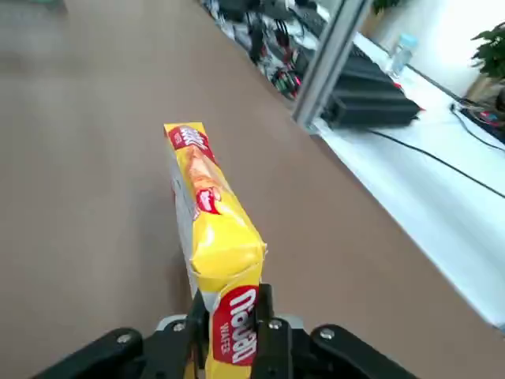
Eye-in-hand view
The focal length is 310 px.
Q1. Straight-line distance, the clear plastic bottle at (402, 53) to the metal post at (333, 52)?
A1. 0.734 metres

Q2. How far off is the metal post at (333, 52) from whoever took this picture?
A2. 0.519 metres

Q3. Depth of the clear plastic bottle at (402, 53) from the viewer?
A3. 1.081 metres

